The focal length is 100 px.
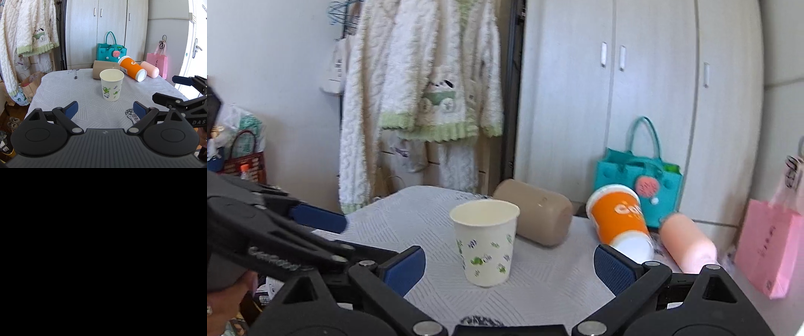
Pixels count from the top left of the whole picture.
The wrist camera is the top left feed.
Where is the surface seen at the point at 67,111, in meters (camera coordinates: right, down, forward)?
(-0.044, 0.038, 0.104)

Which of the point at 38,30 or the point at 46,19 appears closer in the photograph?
the point at 38,30

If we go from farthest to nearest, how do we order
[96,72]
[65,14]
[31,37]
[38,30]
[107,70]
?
[65,14]
[38,30]
[31,37]
[96,72]
[107,70]

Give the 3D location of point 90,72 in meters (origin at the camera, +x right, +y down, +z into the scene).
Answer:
(-0.064, -0.038, 0.450)

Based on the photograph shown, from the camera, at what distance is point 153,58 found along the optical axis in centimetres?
101.1

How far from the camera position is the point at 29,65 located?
0.935m

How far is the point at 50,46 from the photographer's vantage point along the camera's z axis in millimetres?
634

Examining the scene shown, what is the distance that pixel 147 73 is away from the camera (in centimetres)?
45.5

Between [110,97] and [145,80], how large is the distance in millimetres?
232

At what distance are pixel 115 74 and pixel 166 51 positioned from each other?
0.942 meters

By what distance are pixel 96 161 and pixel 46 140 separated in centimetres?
3.2

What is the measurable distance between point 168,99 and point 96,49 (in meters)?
0.987

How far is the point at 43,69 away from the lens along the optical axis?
2.924 feet

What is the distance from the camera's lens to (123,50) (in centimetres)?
91.9

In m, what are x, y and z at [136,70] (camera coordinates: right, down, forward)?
(0.136, -0.041, 0.387)

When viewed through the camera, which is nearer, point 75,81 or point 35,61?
point 75,81

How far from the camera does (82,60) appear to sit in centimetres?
104.4

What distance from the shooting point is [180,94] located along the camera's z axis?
1.073 feet

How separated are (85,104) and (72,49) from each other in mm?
839

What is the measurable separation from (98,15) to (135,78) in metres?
0.839

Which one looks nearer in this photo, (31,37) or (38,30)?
(31,37)

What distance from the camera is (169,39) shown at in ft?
2.643

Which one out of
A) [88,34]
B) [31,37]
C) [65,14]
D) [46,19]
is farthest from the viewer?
[88,34]
